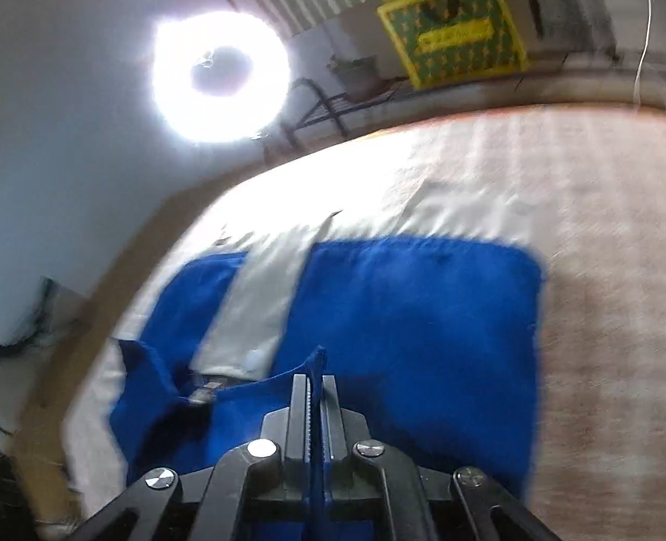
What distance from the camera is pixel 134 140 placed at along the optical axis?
2186mm

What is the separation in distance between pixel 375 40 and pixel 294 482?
44.76 inches

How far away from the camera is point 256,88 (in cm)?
62.5

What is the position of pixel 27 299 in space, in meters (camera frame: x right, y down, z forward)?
(-2.206, 0.146, 1.643)

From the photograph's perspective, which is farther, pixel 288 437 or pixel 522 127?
pixel 522 127

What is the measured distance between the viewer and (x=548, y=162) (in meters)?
0.237

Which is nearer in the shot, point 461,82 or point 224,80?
point 224,80

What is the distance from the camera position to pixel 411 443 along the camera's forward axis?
11.1 cm

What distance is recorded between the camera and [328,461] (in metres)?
0.067

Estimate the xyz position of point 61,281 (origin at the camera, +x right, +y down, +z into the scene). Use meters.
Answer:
(-2.014, 0.036, 1.874)

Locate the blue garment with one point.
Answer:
(417, 321)

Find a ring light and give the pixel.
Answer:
(220,78)

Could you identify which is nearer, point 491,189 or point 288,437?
point 288,437

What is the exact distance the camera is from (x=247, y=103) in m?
0.641

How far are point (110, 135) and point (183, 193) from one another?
816 millimetres

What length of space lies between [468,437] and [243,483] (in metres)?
0.083

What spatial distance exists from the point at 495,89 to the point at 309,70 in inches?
27.02

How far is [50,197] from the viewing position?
5.730 feet

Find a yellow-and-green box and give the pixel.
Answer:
(457, 28)

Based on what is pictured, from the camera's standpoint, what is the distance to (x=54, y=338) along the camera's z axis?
1819 millimetres
